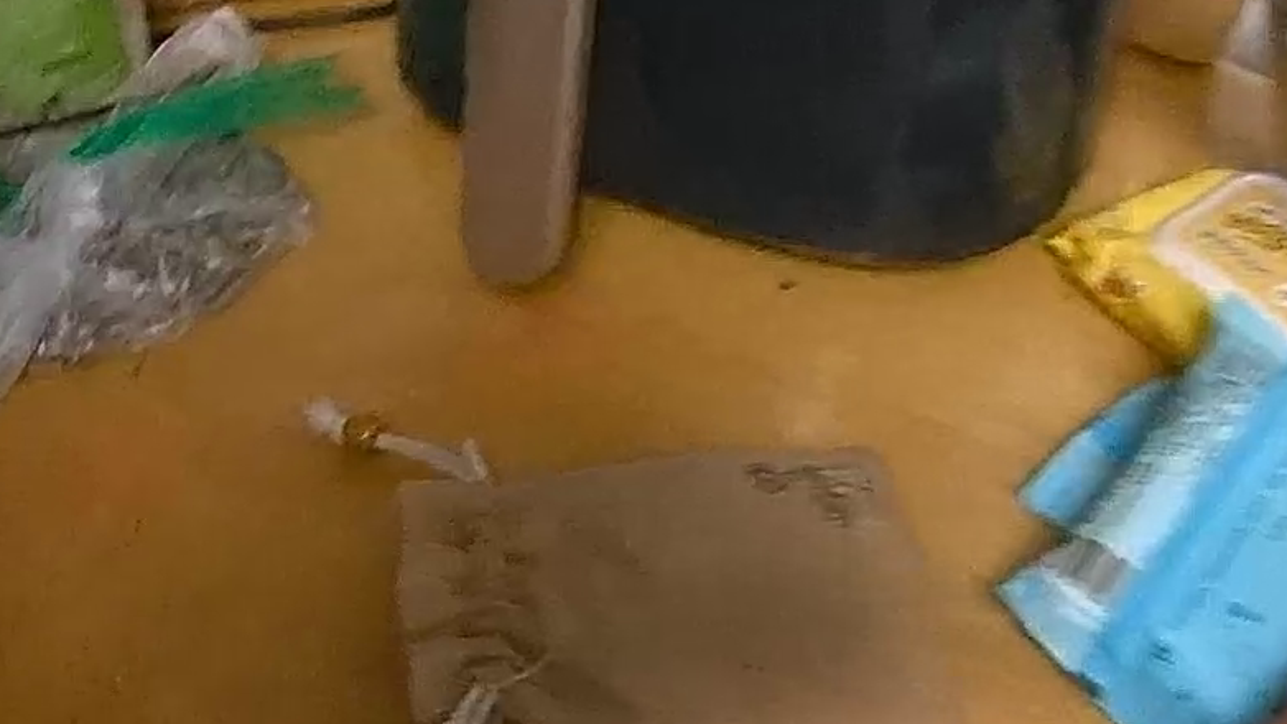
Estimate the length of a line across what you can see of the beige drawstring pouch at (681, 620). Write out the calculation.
Actual size ≈ 12.4 cm
Edges: (411, 678), (924, 568)
Size in pixels = √((924 − 411)² + (678 − 568)²) = 525 px
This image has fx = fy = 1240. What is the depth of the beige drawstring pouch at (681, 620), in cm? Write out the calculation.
Distance from the camera = focal length × actual size / size in pixels = 1240 × 12.4 / 525 = 29.3 cm
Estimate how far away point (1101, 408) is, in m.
0.33
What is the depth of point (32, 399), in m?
0.35
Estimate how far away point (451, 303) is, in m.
0.37
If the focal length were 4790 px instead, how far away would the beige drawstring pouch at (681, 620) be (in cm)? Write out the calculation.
Distance from the camera = focal length × actual size / size in pixels = 4790 × 12.4 / 525 = 113.1 cm
